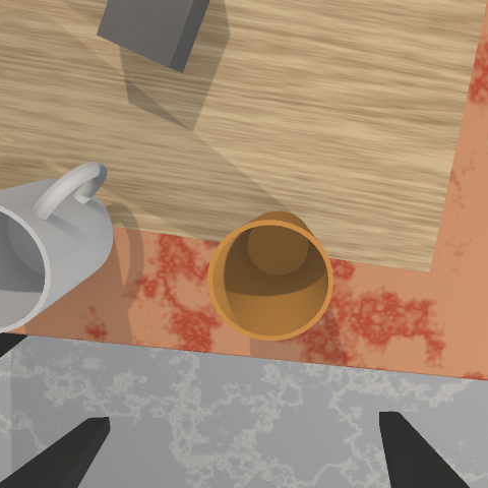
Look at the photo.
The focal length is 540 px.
What's the planar correction from the current tool axis to the block at (x=155, y=27)? A rough figure will do. -> left by 79 millimeters; up by 126 millimeters
What's the approach-axis offset to the block at (x=155, y=27) from the fingertips? A rough figure will do. -> about 227 millimeters
How far to go forward till I'm level with the mug at (x=2, y=259)? A rough figure will do. -> about 238 millimeters
how far from the cup at (x=270, y=278) are the gripper tips right now
A rough figure will do. -> about 256 millimeters
Along the gripper's pointing direction, how far is the fingertip plane from point (x=297, y=136)? A rough figure will do. -> about 267 millimeters
